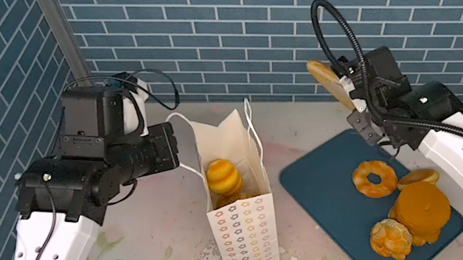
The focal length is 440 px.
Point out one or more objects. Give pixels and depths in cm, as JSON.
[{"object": "long oval yellow bread", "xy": [224, 182], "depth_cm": 89.7}, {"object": "white paper bag", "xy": [240, 201], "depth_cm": 72.4}, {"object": "dark teal tray mat", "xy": [322, 179], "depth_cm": 106.9}, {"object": "large round orange cake", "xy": [424, 208], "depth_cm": 92.3}, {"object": "ring doughnut bread", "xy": [389, 179], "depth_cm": 104.7}, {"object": "knotted yellow bread roll", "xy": [390, 238], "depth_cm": 89.3}]
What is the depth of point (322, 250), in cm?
96.1
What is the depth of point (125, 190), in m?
0.600
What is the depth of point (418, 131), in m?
0.558
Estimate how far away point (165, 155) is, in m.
0.617
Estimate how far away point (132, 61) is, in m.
1.183
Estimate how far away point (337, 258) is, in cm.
95.0
